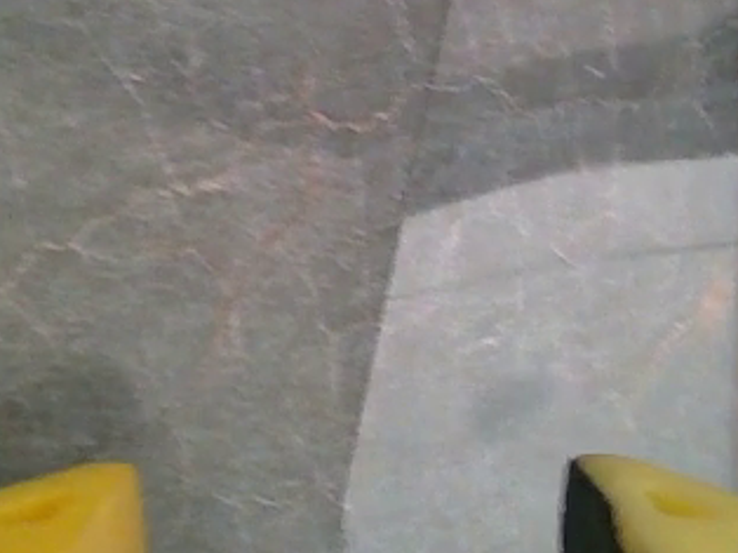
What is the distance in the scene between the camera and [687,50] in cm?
20.5

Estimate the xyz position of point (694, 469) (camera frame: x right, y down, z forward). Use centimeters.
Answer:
(6.9, 4.0, 20.4)

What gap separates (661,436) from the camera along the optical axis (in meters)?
0.197

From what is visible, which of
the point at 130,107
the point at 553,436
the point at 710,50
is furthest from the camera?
the point at 710,50

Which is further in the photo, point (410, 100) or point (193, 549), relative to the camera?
point (410, 100)

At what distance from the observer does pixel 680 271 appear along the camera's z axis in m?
0.202

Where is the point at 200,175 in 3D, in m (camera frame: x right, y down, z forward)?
(-0.024, -0.014, 0.129)

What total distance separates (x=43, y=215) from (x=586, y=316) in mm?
108

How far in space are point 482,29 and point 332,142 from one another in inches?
1.62

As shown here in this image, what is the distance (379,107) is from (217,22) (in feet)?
0.104

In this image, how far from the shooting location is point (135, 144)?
0.402 ft

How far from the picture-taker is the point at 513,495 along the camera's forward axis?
16.9 cm

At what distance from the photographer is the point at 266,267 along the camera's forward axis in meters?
0.136

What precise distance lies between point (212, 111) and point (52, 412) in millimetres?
46

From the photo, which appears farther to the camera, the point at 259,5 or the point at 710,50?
the point at 710,50

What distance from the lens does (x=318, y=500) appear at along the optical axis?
0.467 feet

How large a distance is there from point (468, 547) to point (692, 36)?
4.81 inches

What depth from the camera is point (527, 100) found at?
172mm

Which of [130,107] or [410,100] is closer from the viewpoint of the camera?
[130,107]

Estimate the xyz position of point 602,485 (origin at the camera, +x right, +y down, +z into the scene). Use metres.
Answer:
(0.021, 0.018, 0.085)

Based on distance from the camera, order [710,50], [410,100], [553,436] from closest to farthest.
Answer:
1. [410,100]
2. [553,436]
3. [710,50]

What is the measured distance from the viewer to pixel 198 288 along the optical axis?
5.09 inches

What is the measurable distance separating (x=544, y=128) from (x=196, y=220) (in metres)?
0.076
